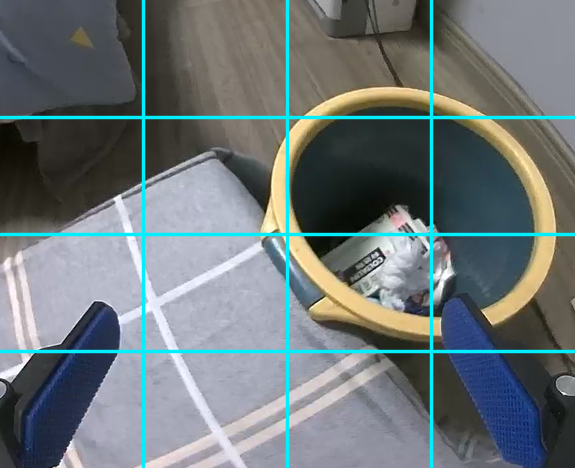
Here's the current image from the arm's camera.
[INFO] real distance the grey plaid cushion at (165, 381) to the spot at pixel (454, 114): 366 millimetres
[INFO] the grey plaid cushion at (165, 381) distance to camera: 279 millimetres
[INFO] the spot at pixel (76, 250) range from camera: 332 millimetres
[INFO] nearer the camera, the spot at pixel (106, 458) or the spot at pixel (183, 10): the spot at pixel (106, 458)
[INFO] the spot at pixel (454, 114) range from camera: 379 millimetres
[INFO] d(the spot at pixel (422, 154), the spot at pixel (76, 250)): 379 millimetres
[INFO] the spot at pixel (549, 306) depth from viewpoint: 534 millimetres
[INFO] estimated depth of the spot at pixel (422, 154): 438 millimetres
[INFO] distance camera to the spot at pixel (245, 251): 329 millimetres
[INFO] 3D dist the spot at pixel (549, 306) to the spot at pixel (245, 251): 504 millimetres
